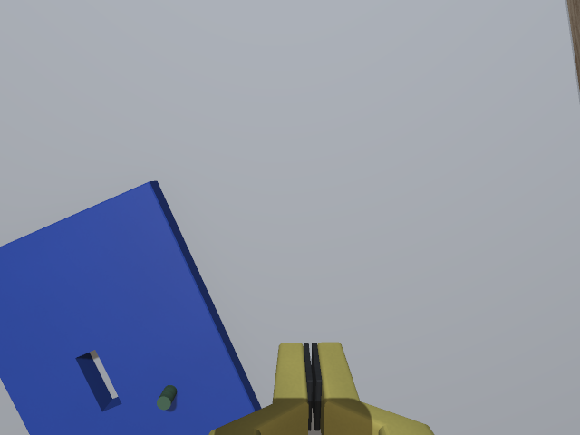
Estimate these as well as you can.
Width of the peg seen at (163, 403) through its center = 6 millimetres
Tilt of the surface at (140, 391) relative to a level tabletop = 0 degrees
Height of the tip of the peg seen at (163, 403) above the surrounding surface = 9 millimetres
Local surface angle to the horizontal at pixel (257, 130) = 0 degrees
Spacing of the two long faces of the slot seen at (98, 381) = 9 millimetres
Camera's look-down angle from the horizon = 84 degrees
